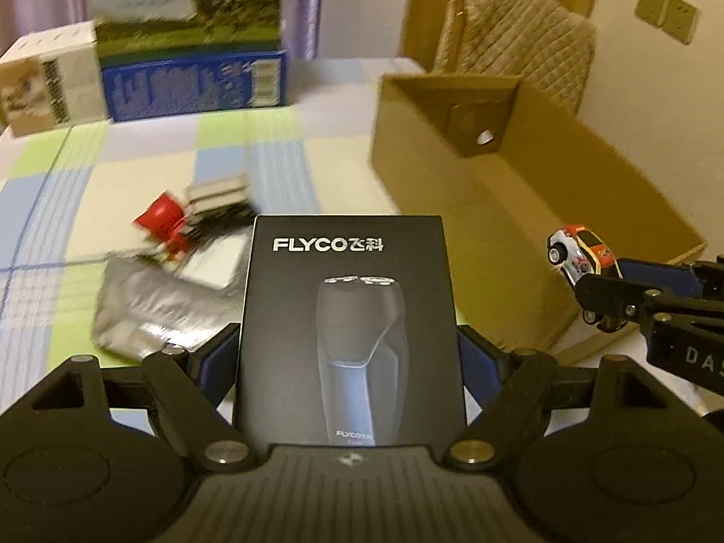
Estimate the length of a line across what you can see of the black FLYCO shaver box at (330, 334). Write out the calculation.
Actual span: about 7.0 cm
Opposite edges: (241, 333), (456, 336)
Span in pixels = sqrt((456 - 241)^2 + (336 - 333)^2) = 215 px
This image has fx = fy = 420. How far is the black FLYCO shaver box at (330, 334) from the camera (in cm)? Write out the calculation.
Depth = focal length * actual span / span in pixels = 420 * 7.0 / 215 = 13.7 cm
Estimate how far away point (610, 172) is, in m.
0.392
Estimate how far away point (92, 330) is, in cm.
28.7
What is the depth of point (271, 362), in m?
0.125
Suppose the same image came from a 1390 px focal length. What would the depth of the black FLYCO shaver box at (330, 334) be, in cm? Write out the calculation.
Depth = focal length * actual span / span in pixels = 1390 * 7.0 / 215 = 45.3 cm
